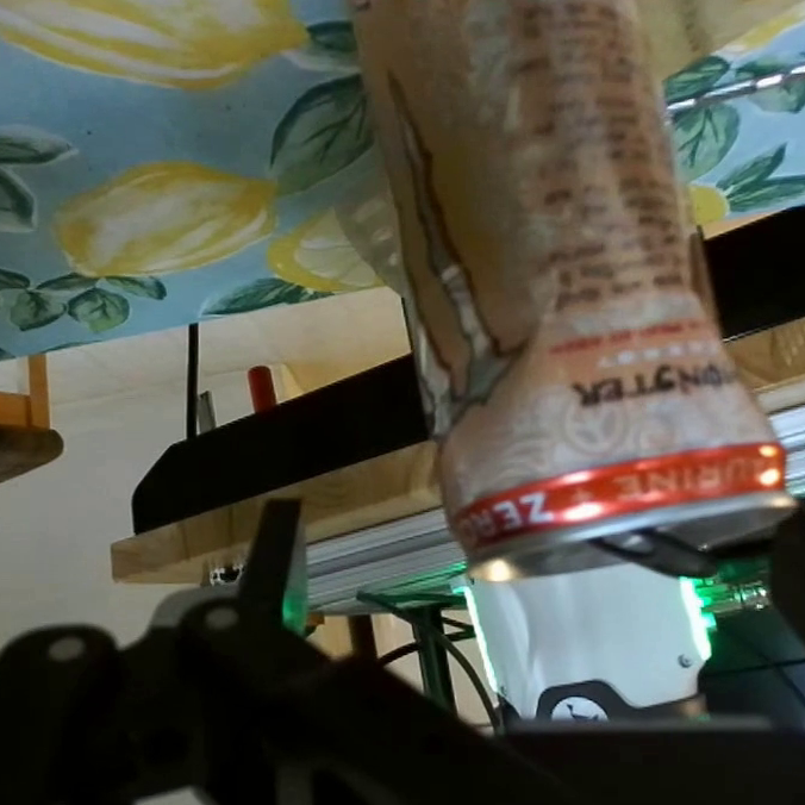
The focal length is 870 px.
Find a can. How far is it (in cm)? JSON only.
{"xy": [607, 457], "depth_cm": 12.2}
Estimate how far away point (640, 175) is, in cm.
13.7
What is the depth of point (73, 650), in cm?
10.5
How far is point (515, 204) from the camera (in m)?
0.137
